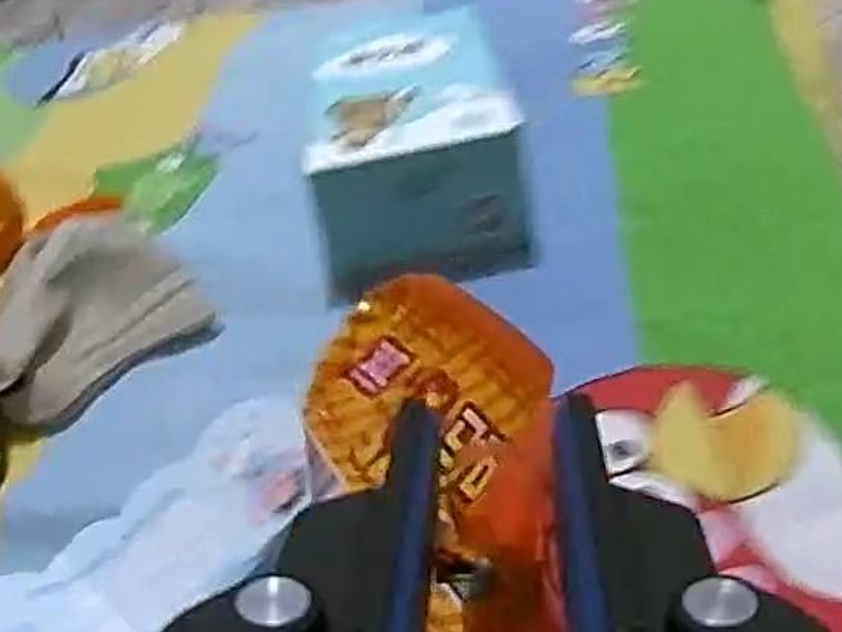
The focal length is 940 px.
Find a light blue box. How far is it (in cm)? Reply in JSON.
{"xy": [414, 116], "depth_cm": 31.4}
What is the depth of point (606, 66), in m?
0.41
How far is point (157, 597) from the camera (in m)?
0.22
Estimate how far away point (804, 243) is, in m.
0.30
